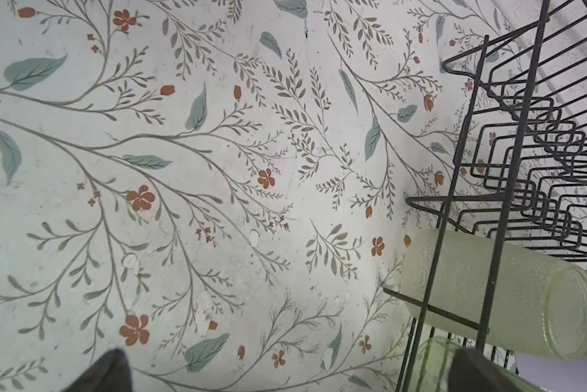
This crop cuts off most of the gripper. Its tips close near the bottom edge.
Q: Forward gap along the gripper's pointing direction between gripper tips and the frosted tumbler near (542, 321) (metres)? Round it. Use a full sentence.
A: The gripper's remaining advance to be level with the frosted tumbler near (542, 321) is 0.10 m.
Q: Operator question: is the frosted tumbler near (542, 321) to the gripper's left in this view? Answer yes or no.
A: No
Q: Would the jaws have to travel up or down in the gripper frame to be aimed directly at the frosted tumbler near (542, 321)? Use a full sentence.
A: To aim directly at the frosted tumbler near (542, 321), the end effector must shift, in its own frame, down.
